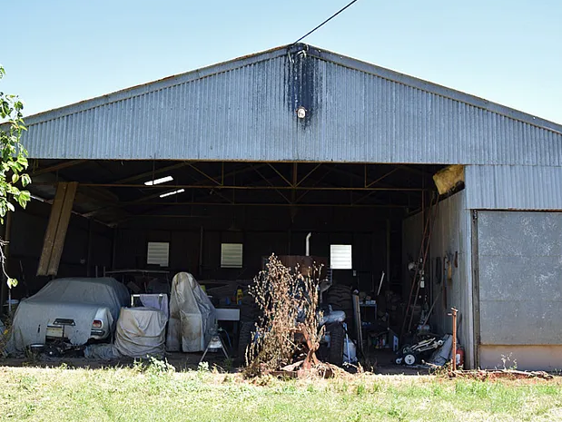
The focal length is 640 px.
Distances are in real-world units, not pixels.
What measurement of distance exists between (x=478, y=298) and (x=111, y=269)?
14.8 meters

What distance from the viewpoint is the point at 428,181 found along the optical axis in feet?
49.3

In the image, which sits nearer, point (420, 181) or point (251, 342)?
point (251, 342)

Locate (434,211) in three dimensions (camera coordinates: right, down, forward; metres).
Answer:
(3.46, 0.00, 14.55)

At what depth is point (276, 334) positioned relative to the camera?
390 inches

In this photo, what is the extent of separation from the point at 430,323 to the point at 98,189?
30.7 feet

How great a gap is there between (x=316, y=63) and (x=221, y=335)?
5.96 m

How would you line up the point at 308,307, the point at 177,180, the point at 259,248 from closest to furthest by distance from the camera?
the point at 308,307 < the point at 177,180 < the point at 259,248

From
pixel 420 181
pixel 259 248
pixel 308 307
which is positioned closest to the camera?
pixel 308 307

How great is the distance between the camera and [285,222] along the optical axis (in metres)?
22.4

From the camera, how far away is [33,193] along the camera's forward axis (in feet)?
50.3

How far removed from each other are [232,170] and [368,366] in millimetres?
8247

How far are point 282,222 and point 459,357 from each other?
1189 centimetres

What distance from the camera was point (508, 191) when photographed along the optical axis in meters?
11.0

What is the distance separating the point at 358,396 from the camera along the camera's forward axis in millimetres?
8646

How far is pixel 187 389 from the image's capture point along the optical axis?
8903 millimetres

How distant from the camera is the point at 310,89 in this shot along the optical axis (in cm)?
1106

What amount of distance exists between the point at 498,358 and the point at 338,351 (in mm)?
2736

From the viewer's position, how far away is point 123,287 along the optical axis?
13998 millimetres

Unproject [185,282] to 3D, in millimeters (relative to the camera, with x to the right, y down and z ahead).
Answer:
(-1852, 1391, 12578)

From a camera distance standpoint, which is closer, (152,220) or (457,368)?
(457,368)

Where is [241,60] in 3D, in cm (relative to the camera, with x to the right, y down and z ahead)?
(-68, -261, 1108)
